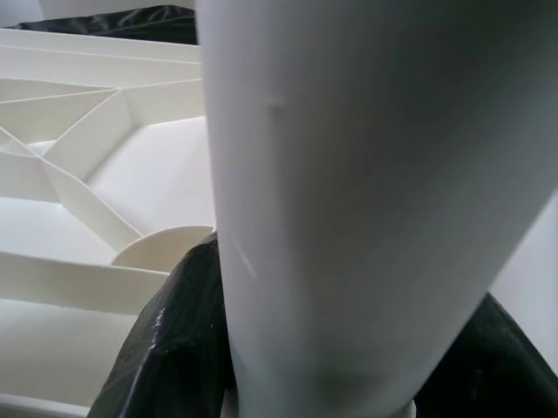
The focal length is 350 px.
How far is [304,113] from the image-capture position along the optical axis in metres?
0.044

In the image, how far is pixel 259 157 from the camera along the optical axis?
4.8 cm

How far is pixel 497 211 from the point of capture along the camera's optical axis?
5.2 cm

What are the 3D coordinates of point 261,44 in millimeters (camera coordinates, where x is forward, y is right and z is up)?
(42, -2, 19)

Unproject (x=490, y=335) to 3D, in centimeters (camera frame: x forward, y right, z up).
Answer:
(6.0, 3.7, -2.3)

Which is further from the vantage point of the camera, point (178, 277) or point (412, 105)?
point (178, 277)

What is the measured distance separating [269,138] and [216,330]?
0.110ft

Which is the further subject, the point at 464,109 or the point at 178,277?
the point at 178,277

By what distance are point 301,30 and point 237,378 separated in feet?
0.187

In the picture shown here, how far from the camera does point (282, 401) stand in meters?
0.059

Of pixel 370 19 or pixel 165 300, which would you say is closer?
pixel 370 19

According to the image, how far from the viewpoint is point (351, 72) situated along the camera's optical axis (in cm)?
4.1

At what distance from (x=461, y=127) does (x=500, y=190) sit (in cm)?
1.3

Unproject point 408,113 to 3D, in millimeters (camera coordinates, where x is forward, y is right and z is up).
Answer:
(43, 16, 11)

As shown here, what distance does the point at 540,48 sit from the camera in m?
0.039

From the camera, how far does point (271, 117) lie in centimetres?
4.5

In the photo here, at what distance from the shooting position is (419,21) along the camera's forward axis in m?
0.038

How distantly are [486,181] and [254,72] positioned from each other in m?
0.035

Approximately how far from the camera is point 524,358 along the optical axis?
0.191 ft
